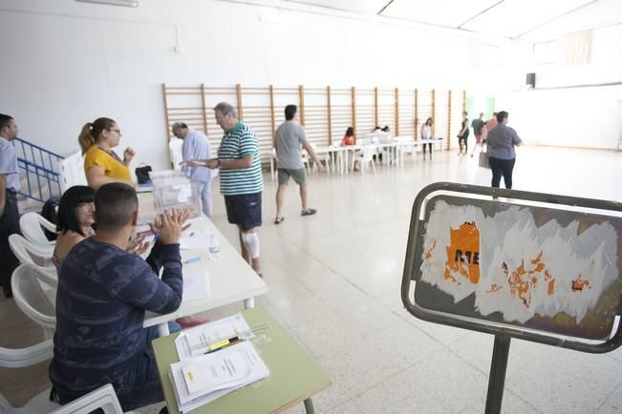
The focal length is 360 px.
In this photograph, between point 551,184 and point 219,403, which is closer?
point 219,403

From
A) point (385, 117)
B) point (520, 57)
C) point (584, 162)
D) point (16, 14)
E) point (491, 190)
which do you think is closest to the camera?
point (491, 190)

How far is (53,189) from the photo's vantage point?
5895 mm

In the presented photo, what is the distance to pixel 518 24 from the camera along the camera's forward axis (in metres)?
12.1

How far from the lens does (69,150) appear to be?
687 cm

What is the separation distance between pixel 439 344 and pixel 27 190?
6.34m

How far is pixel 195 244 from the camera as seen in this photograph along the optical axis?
2.06 m

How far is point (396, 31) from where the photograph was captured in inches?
410

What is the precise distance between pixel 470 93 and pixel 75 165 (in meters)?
12.6

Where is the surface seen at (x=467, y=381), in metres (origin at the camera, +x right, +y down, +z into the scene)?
(0.81, 0.90, 1.84)

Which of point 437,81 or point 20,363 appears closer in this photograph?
point 20,363

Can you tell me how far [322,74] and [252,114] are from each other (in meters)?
2.24

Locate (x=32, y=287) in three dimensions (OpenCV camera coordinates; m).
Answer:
(-1.29, 0.38, 1.66)

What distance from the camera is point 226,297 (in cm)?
150

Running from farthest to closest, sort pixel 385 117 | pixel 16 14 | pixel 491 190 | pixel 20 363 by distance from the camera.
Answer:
pixel 385 117 → pixel 16 14 → pixel 20 363 → pixel 491 190

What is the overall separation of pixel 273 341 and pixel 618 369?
1.95 m

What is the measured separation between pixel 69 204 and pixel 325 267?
2.14 metres

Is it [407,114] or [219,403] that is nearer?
[219,403]

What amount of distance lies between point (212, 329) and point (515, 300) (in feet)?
3.16

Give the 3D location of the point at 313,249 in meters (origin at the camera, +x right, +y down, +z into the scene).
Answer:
(0.03, 0.45, 3.80)

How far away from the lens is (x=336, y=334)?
2.30 metres

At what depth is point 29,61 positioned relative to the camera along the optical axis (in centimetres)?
633

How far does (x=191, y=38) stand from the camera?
7590 millimetres
